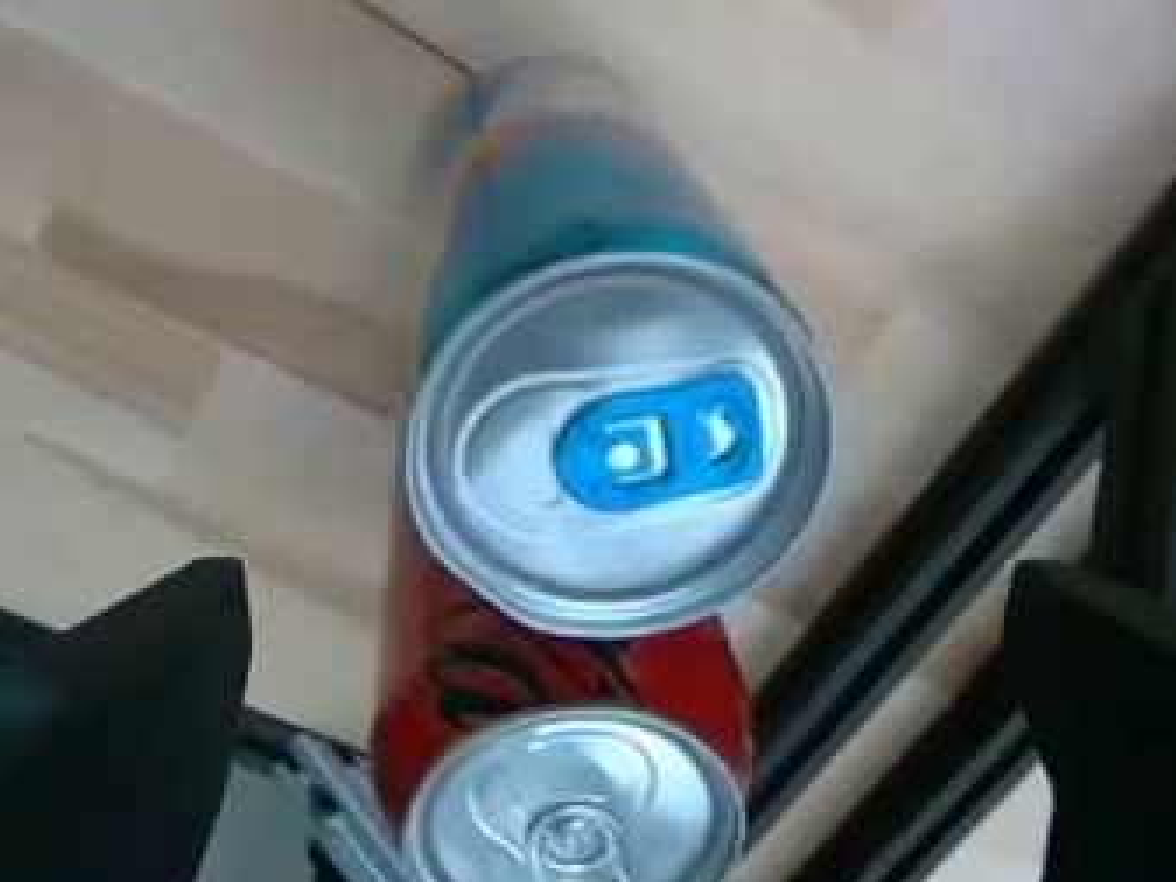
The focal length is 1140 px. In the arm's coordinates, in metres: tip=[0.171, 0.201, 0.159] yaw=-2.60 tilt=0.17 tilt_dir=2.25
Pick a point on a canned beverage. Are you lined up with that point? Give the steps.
Canned beverage: at (621, 386)
Where the gripper would land: (632, 446)
Error right in the image ≈ -0.001 m
Error up in the image ≈ 0.008 m
Image right, in the arm's axes = (cos(yaw), sin(yaw)) = (cos(-2.60), sin(-2.60)) = (-0.857, -0.516)
Image up, in the arm's axes = (-sin(yaw), cos(yaw)) = (0.516, -0.857)
Move = error right · image right + error up · image up = -0.001 · (-0.857, -0.516) + 0.008 · (0.516, -0.857) = (0.005, -0.006) m
New position = tip + move = (0.171, 0.201) + (0.005, -0.006) = (0.176, 0.195) m
Distance to move = √(0.005² + (-0.006)²) = 0.008 m
Lined up (within 0.02 m)? 0.008 < 0.02, so yes
